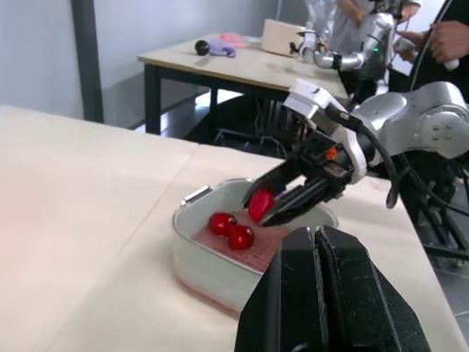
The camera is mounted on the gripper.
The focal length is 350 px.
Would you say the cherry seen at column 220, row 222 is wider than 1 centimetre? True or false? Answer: True.
